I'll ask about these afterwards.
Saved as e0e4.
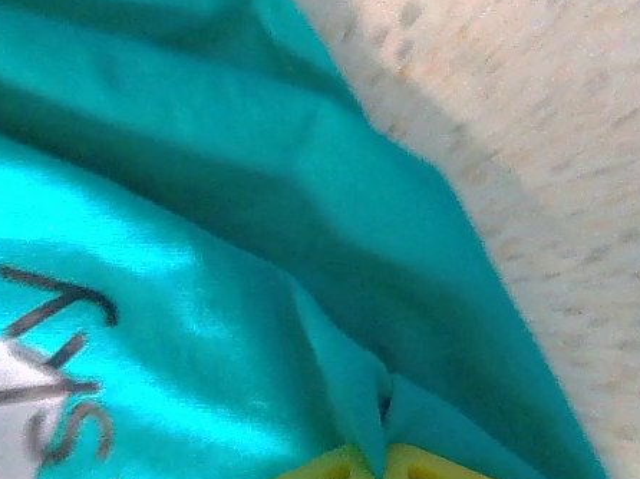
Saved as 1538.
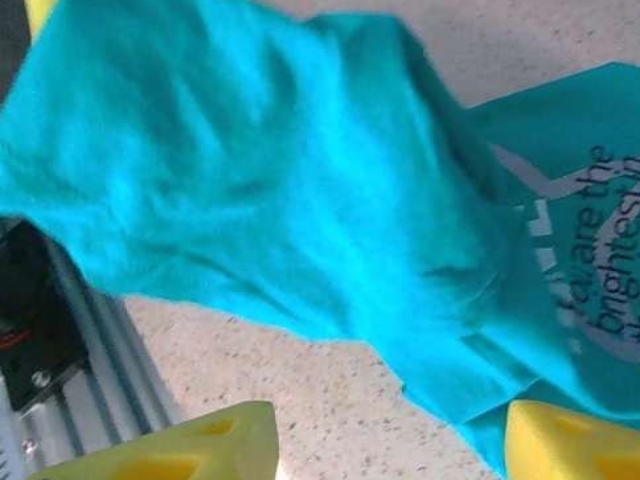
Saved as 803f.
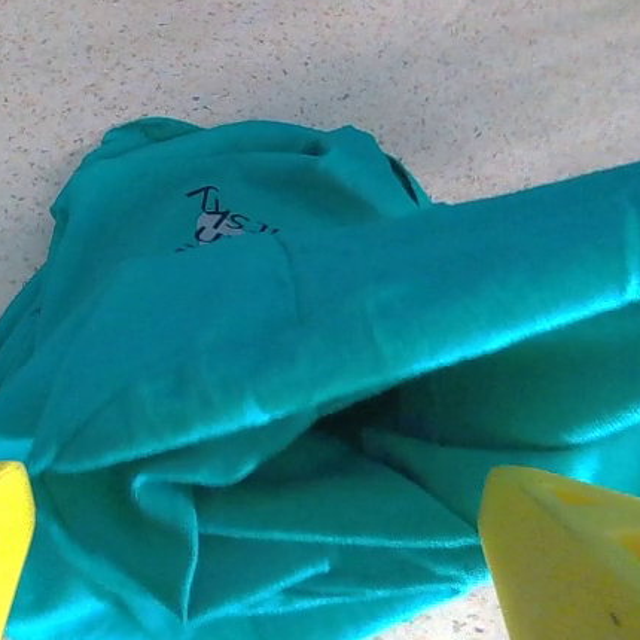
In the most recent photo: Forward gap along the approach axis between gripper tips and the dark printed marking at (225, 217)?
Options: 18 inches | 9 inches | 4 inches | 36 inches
9 inches
